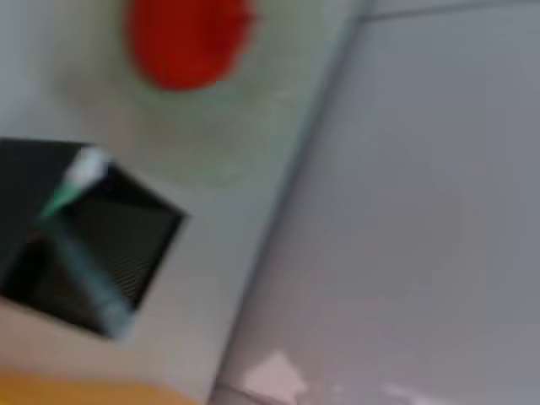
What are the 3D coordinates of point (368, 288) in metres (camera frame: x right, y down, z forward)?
(0.080, 0.074, 0.445)

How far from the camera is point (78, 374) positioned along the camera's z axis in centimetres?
35.1

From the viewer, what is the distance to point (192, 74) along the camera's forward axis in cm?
35.1

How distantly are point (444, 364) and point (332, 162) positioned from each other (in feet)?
0.737

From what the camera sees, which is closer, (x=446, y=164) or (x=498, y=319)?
(x=498, y=319)

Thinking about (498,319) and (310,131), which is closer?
(498,319)

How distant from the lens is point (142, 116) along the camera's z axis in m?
0.352

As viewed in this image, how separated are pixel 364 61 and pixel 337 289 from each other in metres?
0.244

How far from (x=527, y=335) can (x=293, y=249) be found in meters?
0.217

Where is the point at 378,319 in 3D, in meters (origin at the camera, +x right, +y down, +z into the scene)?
(0.086, 0.097, 0.428)

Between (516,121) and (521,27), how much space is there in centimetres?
10.1

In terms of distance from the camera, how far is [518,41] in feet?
1.532

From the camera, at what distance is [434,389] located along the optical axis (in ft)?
1.234

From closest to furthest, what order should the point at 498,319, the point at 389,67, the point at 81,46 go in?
the point at 81,46 → the point at 498,319 → the point at 389,67

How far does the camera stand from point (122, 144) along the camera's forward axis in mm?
345

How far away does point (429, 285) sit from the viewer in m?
0.413

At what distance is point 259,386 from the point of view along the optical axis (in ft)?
1.507

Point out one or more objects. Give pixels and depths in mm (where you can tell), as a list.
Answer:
- orange (190, 38): 340 mm
- pen holder (76, 254)
